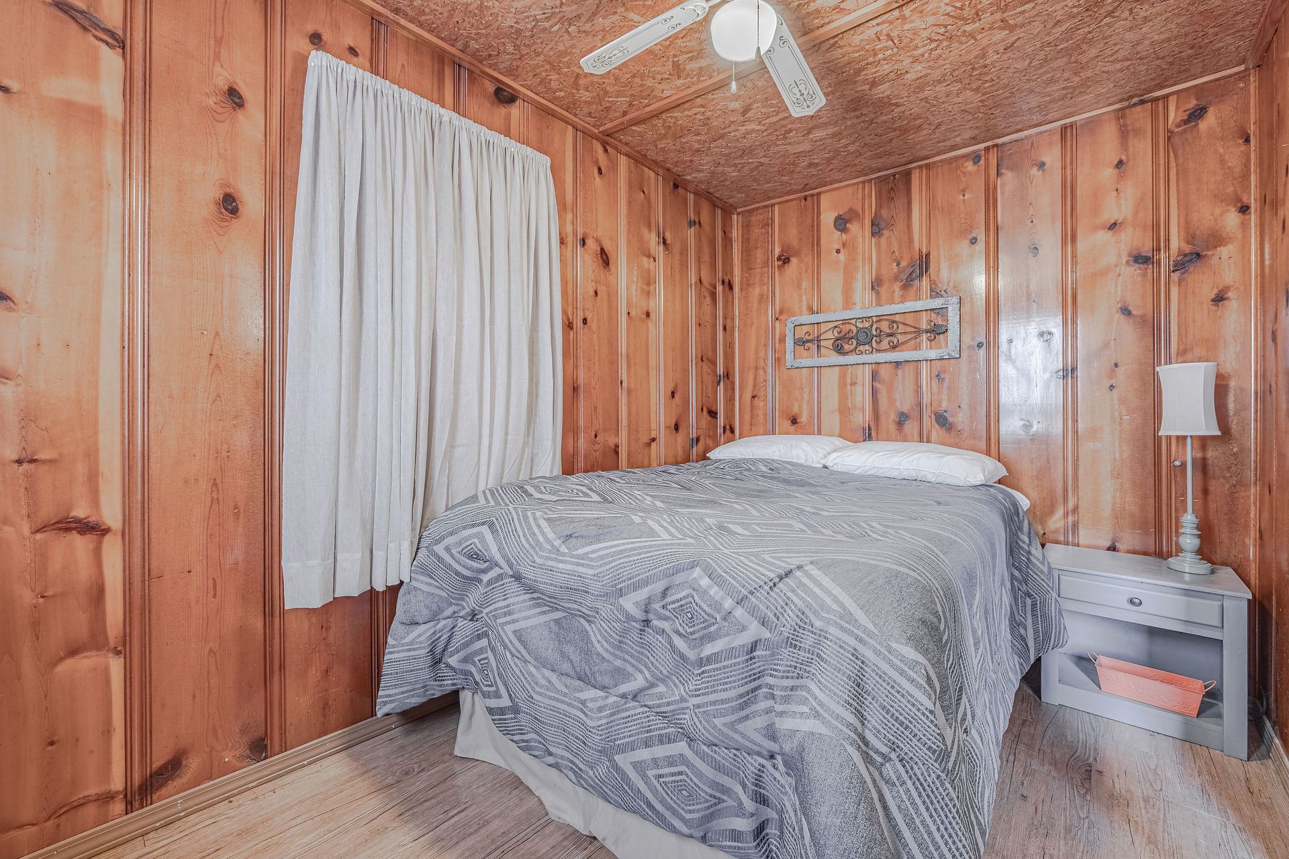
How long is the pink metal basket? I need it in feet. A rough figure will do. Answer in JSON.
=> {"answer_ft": 1}
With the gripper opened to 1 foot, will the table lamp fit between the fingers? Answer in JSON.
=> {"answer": true}
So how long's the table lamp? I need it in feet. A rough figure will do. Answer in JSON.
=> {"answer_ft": 2}
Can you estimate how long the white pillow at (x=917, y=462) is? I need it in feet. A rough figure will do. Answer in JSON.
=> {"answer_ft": 2}
